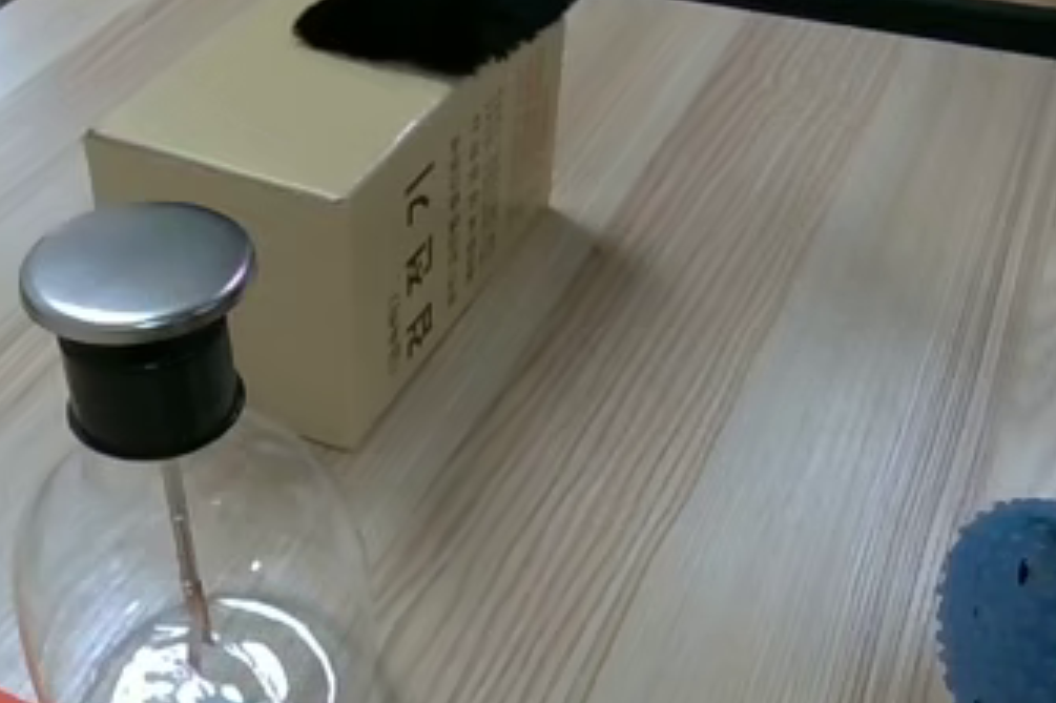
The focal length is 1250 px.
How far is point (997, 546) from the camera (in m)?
0.100
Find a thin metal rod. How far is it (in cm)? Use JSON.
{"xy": [174, 480], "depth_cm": 27.9}
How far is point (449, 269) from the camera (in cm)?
45.1
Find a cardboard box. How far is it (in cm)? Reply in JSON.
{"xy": [386, 187], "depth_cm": 38.1}
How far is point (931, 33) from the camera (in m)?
0.661
